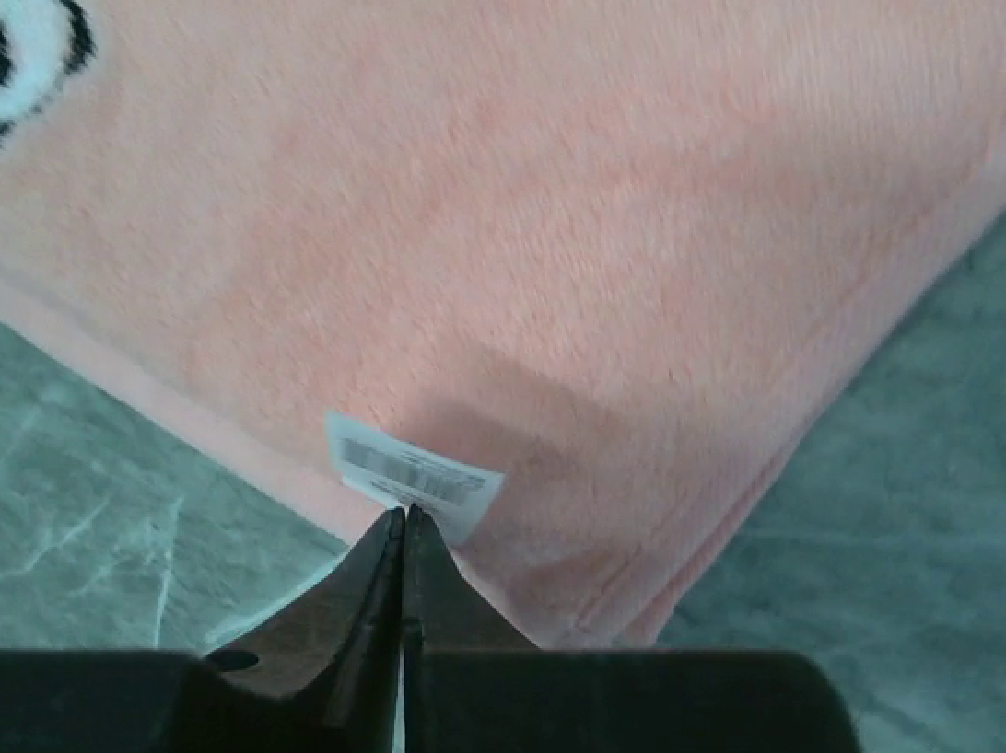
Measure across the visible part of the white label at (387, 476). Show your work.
Physical size ≈ 3.5 cm
Opposite edges: (332, 456), (486, 512)
Apparent size = √((486 - 332)² + (512 - 456)²) = 164 px
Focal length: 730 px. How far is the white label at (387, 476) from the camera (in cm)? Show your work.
Distance from the camera = focal length · physical size / apparent size = 730 · 3.5 / 164 = 15.6 cm
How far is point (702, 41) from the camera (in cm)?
10.3
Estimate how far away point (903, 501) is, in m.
0.126
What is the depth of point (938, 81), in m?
0.096
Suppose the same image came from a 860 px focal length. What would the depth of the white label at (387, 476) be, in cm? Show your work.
Distance from the camera = focal length · physical size / apparent size = 860 · 3.5 / 164 = 18.4 cm
